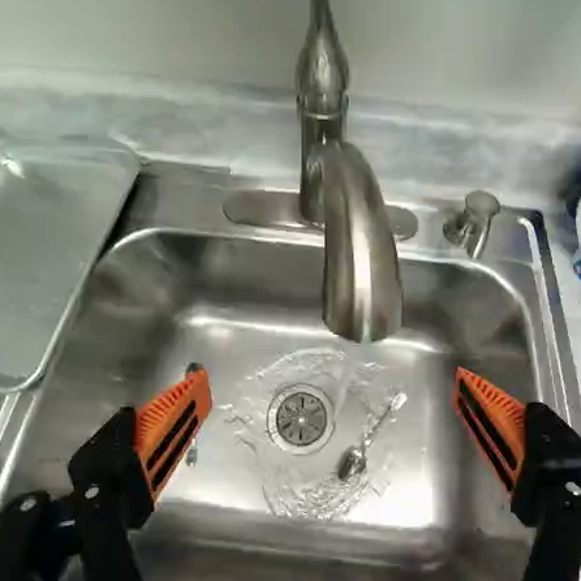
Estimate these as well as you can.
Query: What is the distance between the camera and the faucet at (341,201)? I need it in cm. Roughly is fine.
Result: Approx. 18 centimeters
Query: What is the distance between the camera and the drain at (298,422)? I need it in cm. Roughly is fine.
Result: Approx. 53 centimeters
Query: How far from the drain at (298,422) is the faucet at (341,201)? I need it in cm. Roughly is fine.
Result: Approx. 44 centimeters
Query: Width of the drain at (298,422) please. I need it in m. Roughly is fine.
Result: Approx. 0.11 meters
